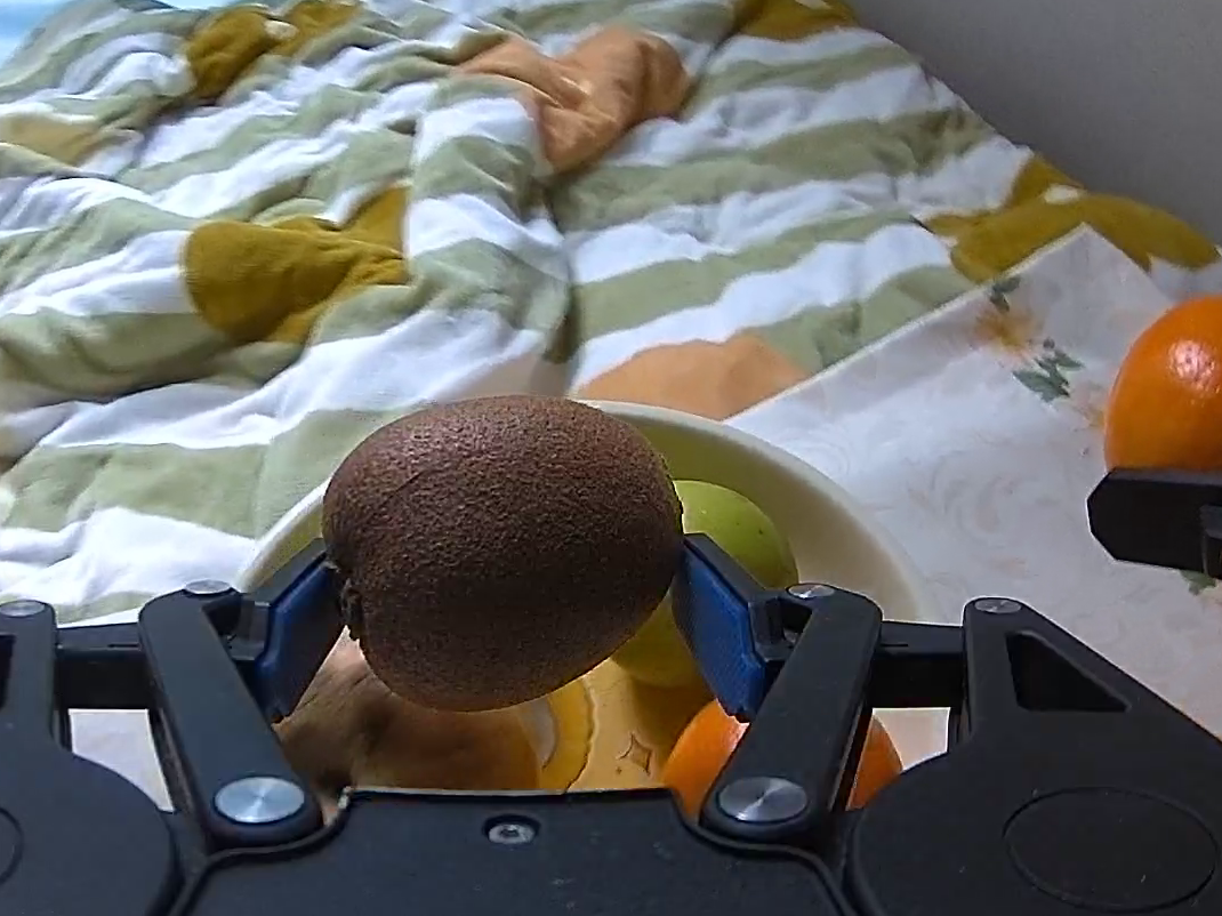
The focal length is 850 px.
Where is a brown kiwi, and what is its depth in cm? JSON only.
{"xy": [500, 540], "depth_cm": 11.4}
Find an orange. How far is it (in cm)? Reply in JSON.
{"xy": [1218, 385], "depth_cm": 11.1}
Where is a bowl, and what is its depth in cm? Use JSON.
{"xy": [602, 731], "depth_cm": 20.4}
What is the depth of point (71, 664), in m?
0.088
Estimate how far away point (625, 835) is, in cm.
5.9
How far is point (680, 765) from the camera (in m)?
0.162
